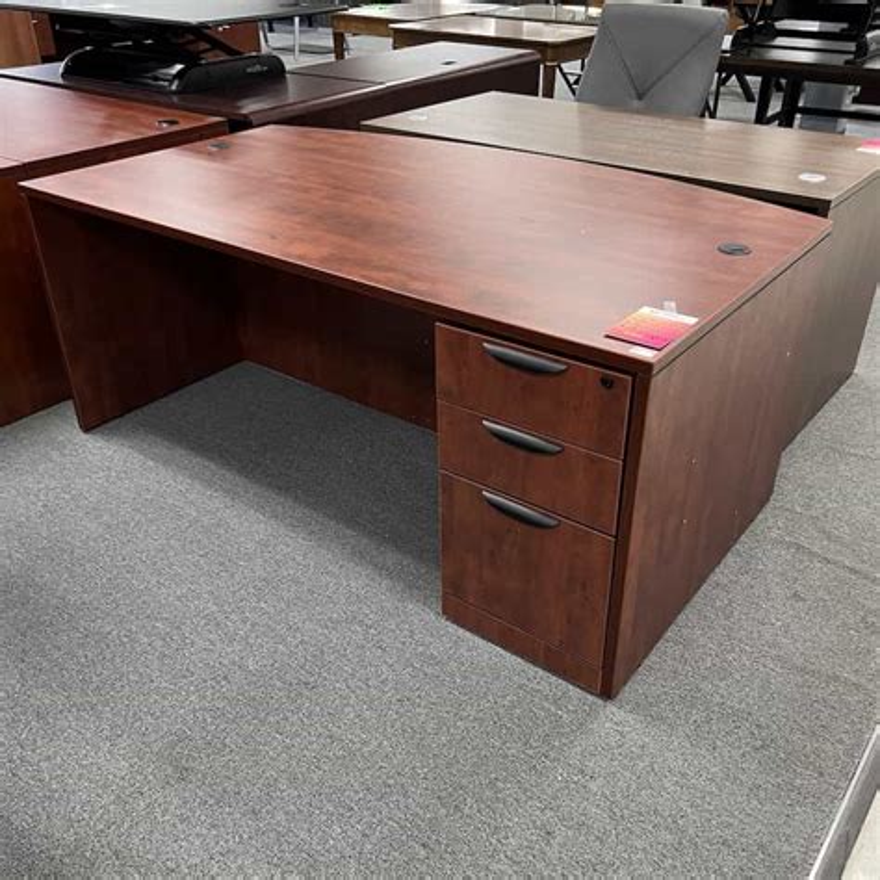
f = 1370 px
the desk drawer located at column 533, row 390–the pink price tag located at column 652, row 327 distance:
22 centimetres.
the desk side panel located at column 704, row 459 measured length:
88 centimetres.
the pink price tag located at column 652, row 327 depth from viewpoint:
213 centimetres.
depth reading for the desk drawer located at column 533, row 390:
221 centimetres.
